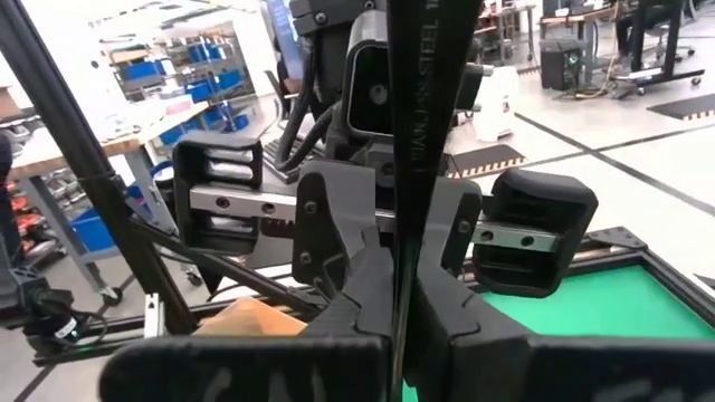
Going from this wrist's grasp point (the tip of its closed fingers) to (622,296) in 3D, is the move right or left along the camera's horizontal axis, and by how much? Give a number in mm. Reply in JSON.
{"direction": "right", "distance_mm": 348}

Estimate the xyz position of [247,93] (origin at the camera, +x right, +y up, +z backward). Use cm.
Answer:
(-155.8, 152.4, -501.2)

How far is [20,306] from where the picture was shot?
0.566 metres

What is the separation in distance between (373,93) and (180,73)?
16.515 feet

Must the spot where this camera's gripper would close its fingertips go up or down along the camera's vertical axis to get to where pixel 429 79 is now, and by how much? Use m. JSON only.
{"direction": "up", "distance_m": 0.039}

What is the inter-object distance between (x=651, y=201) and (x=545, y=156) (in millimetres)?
947

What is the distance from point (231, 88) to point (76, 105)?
4.799m

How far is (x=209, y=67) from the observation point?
15.360ft

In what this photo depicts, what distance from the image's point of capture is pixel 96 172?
0.475 m

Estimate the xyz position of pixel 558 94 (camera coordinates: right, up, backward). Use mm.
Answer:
(2502, 1383, -4575)

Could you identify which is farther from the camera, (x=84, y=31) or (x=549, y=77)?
(x=549, y=77)

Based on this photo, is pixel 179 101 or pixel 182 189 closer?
pixel 182 189

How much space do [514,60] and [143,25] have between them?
196.87 inches

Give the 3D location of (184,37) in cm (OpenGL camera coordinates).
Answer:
(-219.7, 208.1, -451.8)

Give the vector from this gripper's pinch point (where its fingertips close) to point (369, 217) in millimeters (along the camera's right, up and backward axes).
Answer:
(-7, 13, -31)

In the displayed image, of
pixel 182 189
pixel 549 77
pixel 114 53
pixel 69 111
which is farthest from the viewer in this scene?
pixel 549 77

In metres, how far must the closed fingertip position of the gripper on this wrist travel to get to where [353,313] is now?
0.044

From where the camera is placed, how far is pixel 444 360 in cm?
6.7

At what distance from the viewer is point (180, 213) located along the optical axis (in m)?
0.165

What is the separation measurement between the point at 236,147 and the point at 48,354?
2.344 ft

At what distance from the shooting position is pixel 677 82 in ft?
12.974

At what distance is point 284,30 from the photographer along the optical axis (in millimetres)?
1309

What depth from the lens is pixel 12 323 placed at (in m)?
0.578

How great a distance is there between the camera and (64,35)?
297.9 centimetres

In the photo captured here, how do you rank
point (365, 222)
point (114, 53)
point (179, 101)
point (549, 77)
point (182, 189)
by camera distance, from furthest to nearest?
point (549, 77)
point (114, 53)
point (179, 101)
point (182, 189)
point (365, 222)

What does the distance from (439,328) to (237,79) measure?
5.349m

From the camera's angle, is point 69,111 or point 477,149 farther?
point 477,149
